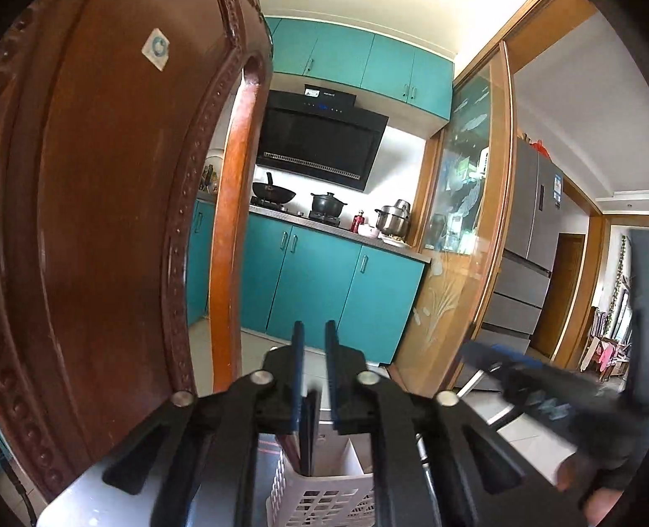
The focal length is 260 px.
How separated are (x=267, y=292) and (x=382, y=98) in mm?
1510

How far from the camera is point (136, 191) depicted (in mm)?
113

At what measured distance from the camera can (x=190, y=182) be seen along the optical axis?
154 millimetres

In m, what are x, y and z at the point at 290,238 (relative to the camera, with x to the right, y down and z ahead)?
(-0.197, -0.142, 1.451)

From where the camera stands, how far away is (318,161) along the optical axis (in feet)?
5.80

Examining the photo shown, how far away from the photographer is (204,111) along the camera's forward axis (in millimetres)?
149

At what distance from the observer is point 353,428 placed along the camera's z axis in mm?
73

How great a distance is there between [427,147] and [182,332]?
216.5 cm

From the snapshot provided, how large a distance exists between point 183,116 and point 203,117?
1.8cm

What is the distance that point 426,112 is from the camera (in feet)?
4.75

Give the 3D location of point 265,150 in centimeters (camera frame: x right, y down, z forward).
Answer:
(-43.9, -85.7, 176.0)

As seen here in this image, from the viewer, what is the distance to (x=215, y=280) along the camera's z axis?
249 mm

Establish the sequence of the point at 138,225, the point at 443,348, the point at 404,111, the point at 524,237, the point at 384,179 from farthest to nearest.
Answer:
1. the point at 384,179
2. the point at 404,111
3. the point at 524,237
4. the point at 443,348
5. the point at 138,225

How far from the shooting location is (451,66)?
53.40 inches

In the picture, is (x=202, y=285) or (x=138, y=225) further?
(x=202, y=285)

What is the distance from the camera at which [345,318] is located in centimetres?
150.8

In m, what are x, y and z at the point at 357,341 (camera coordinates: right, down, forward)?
(0.208, 0.484, 1.528)

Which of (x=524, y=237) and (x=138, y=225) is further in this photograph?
(x=524, y=237)

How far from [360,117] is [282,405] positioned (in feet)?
5.83

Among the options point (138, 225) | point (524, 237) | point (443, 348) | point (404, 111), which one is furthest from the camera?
point (404, 111)

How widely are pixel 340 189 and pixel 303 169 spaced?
321 mm

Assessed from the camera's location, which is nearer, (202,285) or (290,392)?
(290,392)

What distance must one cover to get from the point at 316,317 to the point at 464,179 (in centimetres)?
119.2
